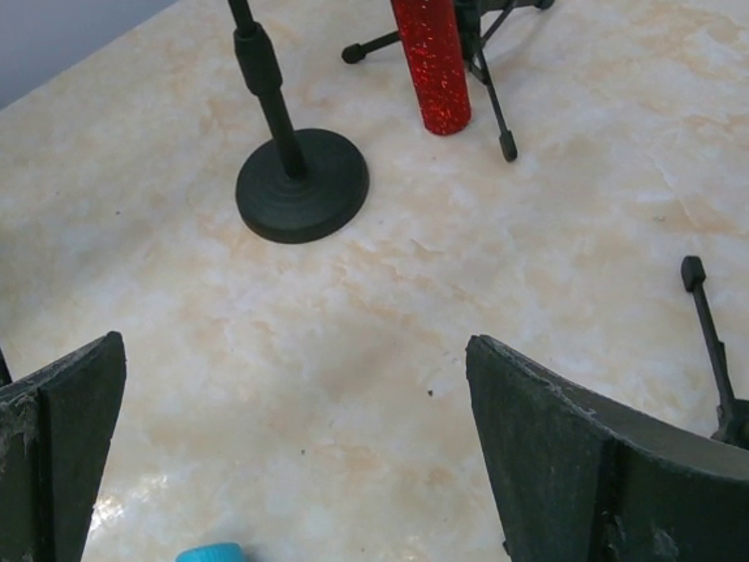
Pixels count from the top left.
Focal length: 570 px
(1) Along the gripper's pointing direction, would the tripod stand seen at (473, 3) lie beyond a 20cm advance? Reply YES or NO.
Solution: YES
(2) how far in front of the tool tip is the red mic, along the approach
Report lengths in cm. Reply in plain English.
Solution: For the fingertips to be even with the red mic, the arm must advance 28.2cm.
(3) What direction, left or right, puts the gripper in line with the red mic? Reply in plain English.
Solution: Relative to the gripper, the red mic is on the right.
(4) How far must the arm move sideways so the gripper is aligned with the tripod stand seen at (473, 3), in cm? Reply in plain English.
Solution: Laterally, the tripod stand seen at (473, 3) lies away from the gripper tips by 13.1cm to the right.
